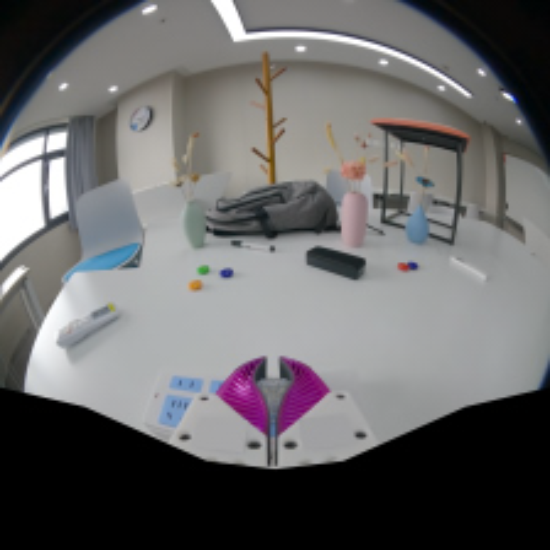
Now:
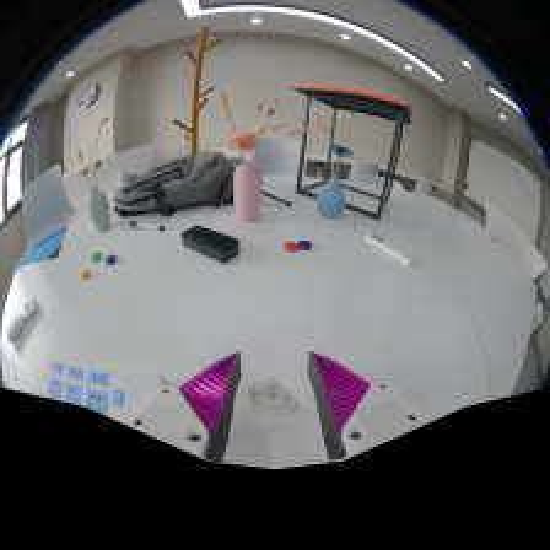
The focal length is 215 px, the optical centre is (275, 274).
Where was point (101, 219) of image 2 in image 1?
[198, 235]
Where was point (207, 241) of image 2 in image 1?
[337, 260]
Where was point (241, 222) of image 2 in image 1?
[349, 246]
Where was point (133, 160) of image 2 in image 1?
[205, 187]
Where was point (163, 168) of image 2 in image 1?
[259, 192]
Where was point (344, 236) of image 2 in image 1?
[436, 259]
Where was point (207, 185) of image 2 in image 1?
[309, 211]
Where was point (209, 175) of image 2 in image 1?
[311, 202]
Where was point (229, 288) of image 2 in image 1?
[369, 300]
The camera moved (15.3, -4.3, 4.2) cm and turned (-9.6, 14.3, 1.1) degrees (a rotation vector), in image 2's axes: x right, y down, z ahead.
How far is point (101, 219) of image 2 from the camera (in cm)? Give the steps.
Match in image 1: (198, 235)
Lens distortion: too large to triangulate
Depth by eye ≈ 48.8 cm
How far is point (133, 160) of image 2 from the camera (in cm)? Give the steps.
Match in image 1: (205, 187)
Lens distortion: too large to triangulate
Depth by eye ≈ 113.1 cm
